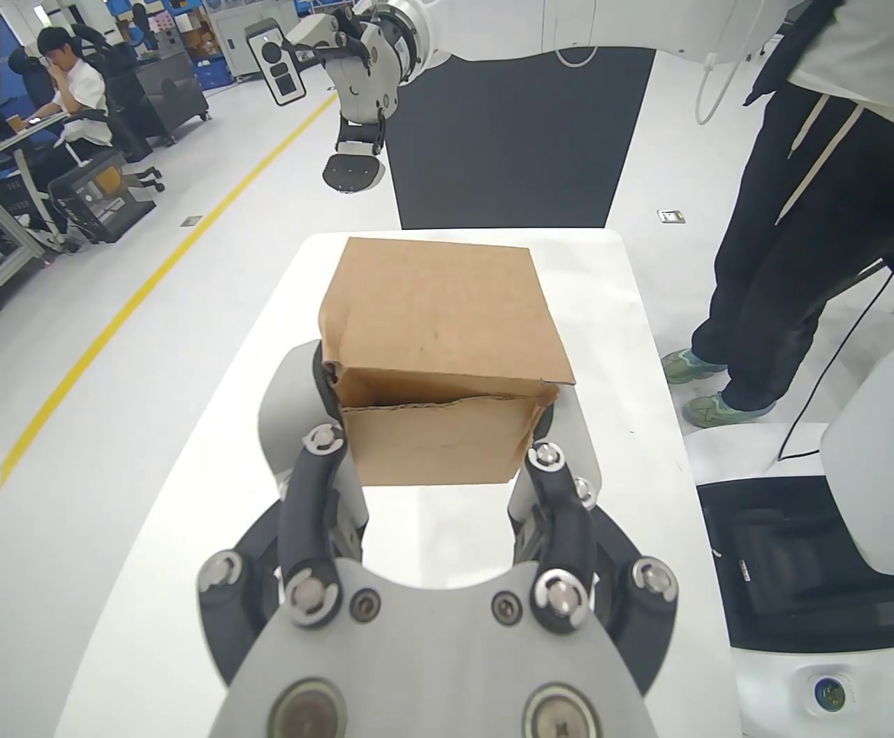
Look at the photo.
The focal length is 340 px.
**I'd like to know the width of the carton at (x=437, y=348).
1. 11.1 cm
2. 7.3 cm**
2. 7.3 cm

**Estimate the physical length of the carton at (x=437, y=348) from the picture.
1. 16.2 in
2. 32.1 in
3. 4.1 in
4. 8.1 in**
3. 4.1 in

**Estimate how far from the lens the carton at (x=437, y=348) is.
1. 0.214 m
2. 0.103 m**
2. 0.103 m

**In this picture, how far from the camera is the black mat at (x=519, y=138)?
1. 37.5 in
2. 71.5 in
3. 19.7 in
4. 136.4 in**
1. 37.5 in

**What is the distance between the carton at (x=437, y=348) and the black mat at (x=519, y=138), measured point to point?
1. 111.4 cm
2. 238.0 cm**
1. 111.4 cm

